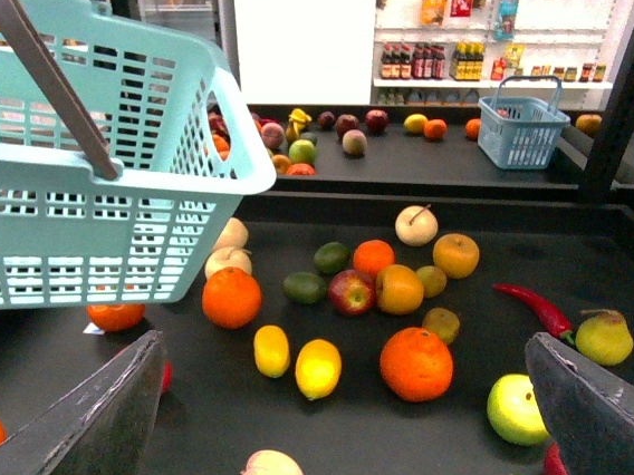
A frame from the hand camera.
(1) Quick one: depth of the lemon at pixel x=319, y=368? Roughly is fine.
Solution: 605 millimeters
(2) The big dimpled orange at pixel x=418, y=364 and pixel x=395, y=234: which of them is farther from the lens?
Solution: Pixel x=395, y=234
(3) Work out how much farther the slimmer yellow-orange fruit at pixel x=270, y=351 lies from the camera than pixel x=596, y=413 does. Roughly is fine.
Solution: 560 millimeters
